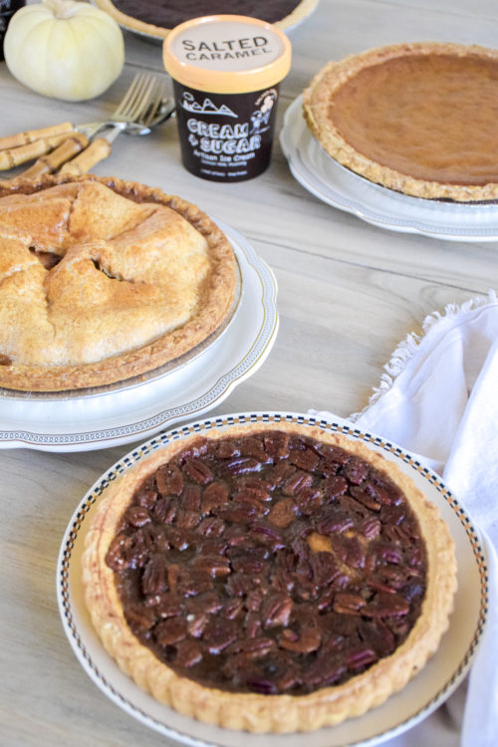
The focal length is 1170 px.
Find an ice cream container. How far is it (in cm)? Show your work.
Pixel: (226, 93)
Edges: (226, 180), (228, 15)
Size in pixels = sqrt((228 - 226)^2 + (180 - 15)^2) = 165 px
Physical size ≈ 13.7 cm
Depth = focal length * physical size / size in pixels = 1170 * 13.7 / 165 = 97.1 cm
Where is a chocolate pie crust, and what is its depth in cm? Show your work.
Pixel: (267, 703)
Edges: (85, 596), (449, 614)
Size in pixels = sqrt((449 - 85)^2 + (614 - 596)^2) = 364 px
Physical size ≈ 19.8 cm
Depth = focal length * physical size / size in pixels = 1170 * 19.8 / 364 = 63.6 cm
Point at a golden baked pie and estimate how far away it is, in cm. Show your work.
Pixel: (268, 576)
Edges: (83, 564), (453, 588)
Size in pixels = sqrt((453 - 83)^2 + (588 - 564)^2) = 371 px
Physical size ≈ 21.1 cm
Depth = focal length * physical size / size in pixels = 1170 * 21.1 / 371 = 66.5 cm
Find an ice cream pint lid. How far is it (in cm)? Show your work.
Pixel: (227, 54)
Edges: (162, 52), (290, 56)
Size in pixels = sqrt((290 - 162)^2 + (56 - 52)^2) = 128 px
Physical size ≈ 10.5 cm
Depth = focal length * physical size / size in pixels = 1170 * 10.5 / 128 = 96.0 cm
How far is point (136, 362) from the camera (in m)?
0.771
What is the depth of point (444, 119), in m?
1.047
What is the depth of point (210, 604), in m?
0.651
